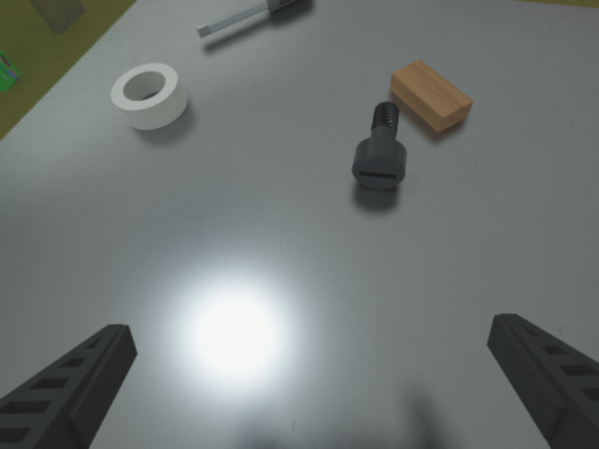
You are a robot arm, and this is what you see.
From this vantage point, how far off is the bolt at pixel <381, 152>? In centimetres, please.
Roughly 19.9 centimetres.
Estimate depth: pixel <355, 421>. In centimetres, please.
16.4 centimetres.
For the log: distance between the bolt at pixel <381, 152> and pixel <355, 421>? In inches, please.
They're about 5.2 inches apart.
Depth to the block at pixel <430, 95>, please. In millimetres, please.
About 239 millimetres from the camera.
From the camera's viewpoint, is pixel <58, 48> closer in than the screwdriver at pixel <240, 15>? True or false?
false
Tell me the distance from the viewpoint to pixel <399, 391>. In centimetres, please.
16.8 centimetres or so.
